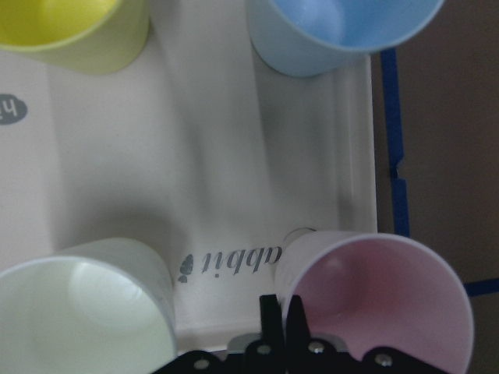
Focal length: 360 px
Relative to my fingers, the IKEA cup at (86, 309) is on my left.
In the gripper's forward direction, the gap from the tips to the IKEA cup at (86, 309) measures 36 mm.
